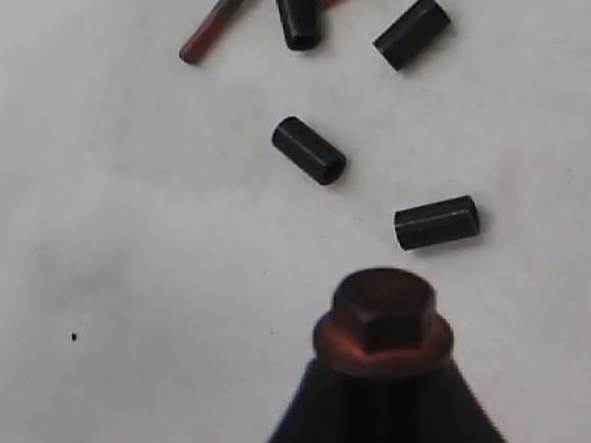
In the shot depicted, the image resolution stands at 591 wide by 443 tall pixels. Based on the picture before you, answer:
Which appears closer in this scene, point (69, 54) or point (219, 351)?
point (219, 351)

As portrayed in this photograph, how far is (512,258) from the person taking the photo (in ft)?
1.026

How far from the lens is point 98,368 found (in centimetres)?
39.5

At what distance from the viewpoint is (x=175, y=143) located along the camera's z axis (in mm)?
395

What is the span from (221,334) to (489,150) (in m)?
0.152

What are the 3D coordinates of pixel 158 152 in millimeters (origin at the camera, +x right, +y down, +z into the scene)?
(-70, -36, 398)

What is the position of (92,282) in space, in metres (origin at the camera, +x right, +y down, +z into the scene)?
(-0.103, 0.031, 0.404)

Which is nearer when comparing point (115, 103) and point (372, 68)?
point (372, 68)

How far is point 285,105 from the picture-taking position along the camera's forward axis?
1.215 feet

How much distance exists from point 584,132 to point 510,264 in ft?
0.207

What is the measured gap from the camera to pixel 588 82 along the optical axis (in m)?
0.308

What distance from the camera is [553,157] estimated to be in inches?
12.22

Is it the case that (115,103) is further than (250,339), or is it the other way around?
(115,103)

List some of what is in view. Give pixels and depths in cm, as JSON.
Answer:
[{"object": "bolt", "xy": [383, 325], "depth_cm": 9.4}]

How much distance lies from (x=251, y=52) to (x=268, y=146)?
50mm

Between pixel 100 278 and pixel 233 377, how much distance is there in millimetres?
92

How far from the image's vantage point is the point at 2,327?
42.5cm

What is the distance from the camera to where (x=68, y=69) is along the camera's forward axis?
0.433 meters
